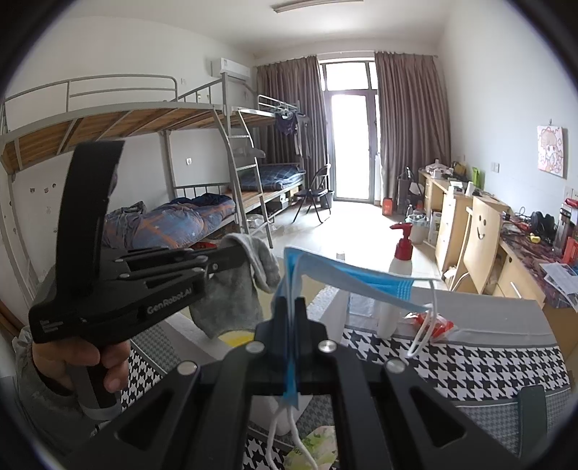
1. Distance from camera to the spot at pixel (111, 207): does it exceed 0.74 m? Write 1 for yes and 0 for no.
1
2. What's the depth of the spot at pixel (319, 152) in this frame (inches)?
137.8 in.
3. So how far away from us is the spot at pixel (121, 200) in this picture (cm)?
179.4 cm.
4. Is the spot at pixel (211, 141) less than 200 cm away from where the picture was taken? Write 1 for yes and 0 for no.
0
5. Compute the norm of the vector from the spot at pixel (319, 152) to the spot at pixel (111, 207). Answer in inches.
125.0 in.
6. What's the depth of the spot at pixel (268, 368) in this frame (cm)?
7.2 cm.
